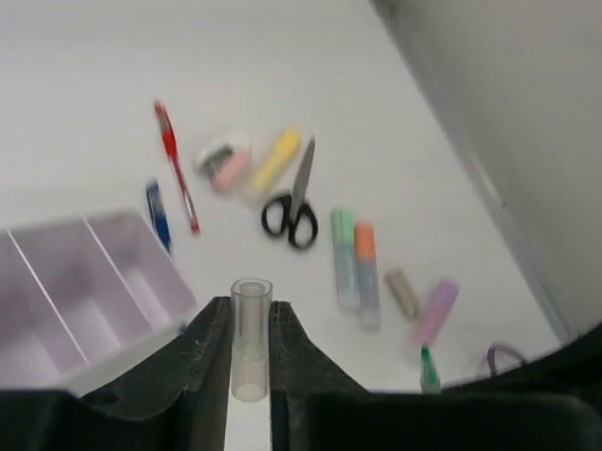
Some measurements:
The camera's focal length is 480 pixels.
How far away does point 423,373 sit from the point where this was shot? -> 0.496 m
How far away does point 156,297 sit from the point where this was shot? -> 0.397 m
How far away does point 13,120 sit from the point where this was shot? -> 0.419 m
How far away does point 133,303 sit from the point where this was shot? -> 0.323 m
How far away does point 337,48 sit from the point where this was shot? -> 0.697 m
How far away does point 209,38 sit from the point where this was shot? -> 0.587 m
